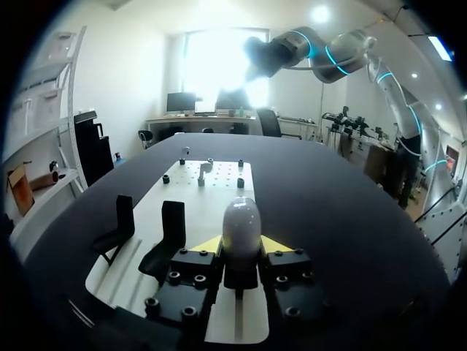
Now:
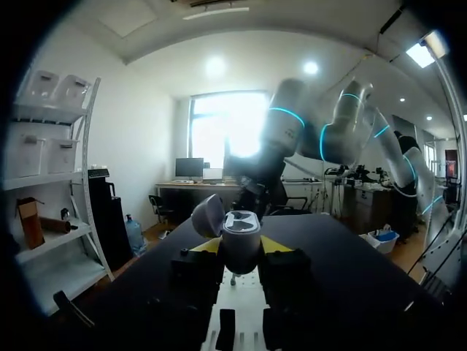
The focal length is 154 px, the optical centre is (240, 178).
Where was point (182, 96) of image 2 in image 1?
[176, 32]
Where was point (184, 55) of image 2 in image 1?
out of view
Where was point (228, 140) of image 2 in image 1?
[223, 73]
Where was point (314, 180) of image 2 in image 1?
[310, 122]
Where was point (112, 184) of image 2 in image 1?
[99, 125]
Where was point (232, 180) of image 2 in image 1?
[225, 112]
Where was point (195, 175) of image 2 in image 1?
[187, 109]
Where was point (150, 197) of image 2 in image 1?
[140, 132]
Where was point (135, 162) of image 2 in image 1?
[124, 100]
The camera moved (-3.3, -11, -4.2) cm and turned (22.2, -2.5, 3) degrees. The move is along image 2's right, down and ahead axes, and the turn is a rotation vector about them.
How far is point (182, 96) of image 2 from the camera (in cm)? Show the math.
Same point in image 1: (176, 32)
Lens distortion: too large to triangulate
Depth ~ 259.2 cm
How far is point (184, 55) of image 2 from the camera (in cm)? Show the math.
Same point in image 1: out of view, so can't triangulate
Depth ~ 144.9 cm
